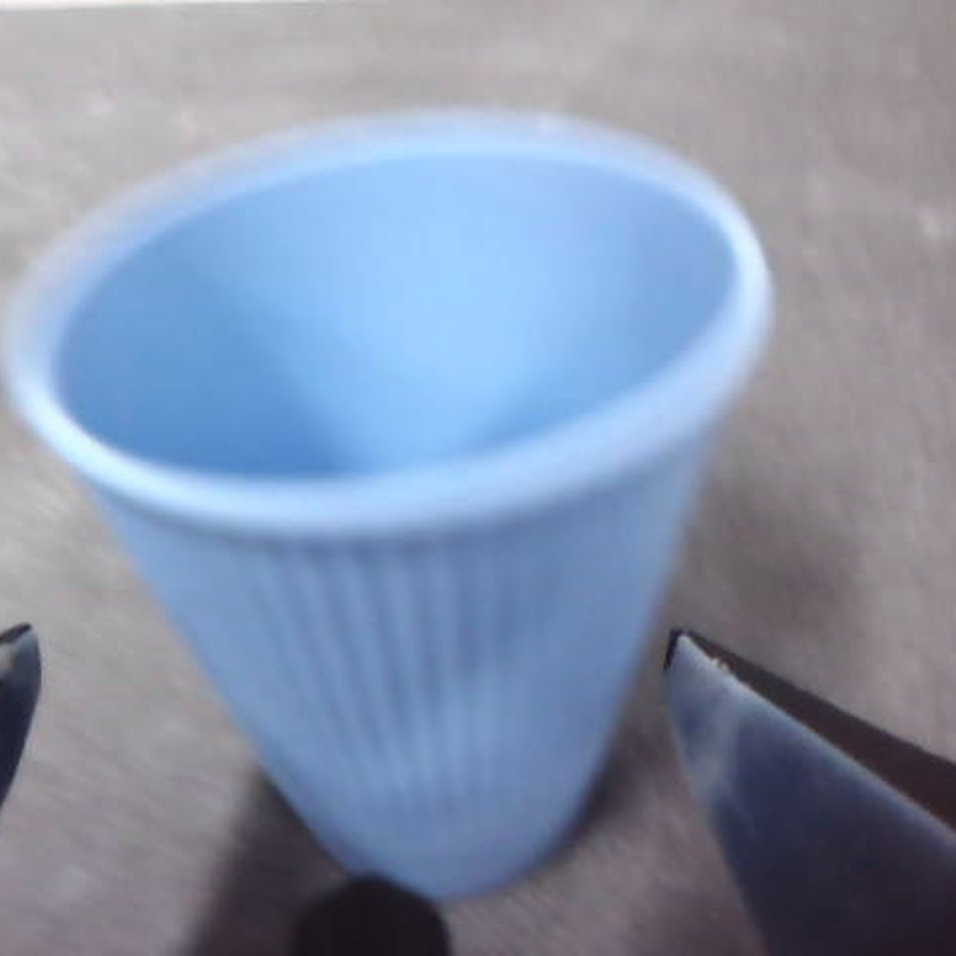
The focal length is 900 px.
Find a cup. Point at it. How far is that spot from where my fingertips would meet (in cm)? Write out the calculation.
Where the fingertips would meet: at (355, 648), depth ≈ 13.4 cm
Cup: at (387, 383), depth ≈ 15.2 cm
Forward = object depth - fingertip depth = 15.2 - 13.4 = 1.8 cm
Right of the fingertips ≈ 0.5 cm
Down from the fingertips ≈ -4.1 cm
Total distance = sqrt(forward^2 + right^2 + down^2) = sqrt(1.8^2 + 0.5^2 + (-4.1)^2) = 4.5 cm
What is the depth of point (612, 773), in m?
0.167
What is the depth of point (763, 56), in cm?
41.6
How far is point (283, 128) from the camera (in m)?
0.433
